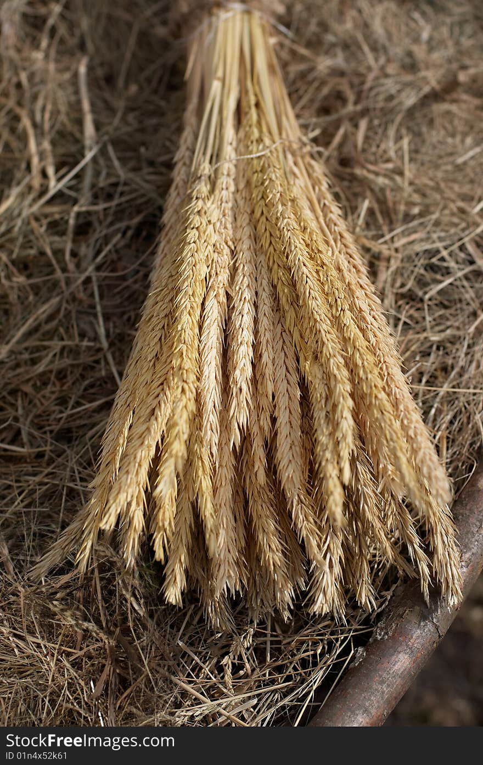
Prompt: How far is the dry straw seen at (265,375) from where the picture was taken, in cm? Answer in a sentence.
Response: It's about 46.3 centimetres away.

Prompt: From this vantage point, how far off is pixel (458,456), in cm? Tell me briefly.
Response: About 55.0 centimetres.

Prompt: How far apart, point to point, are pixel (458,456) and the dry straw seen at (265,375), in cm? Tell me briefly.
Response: Estimated: 16.0 centimetres.

